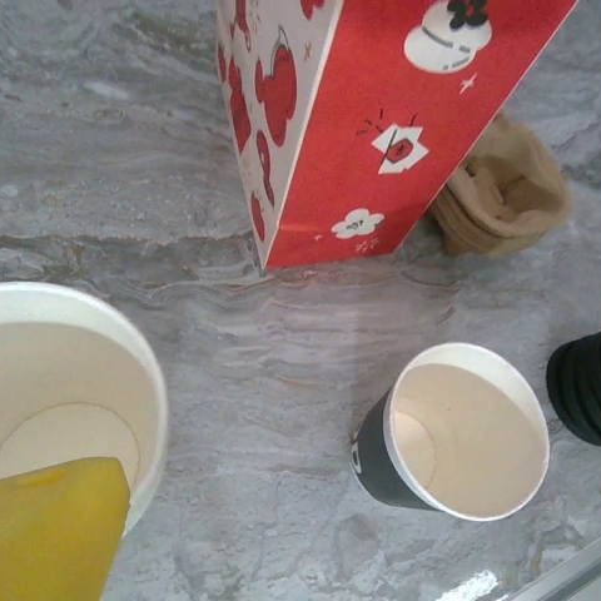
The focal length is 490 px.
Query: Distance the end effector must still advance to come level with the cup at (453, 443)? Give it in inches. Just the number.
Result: 7.3
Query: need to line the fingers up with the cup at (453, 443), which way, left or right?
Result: right
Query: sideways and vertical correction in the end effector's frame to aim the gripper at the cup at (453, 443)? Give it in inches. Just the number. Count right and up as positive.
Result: [2.2, -6.0]
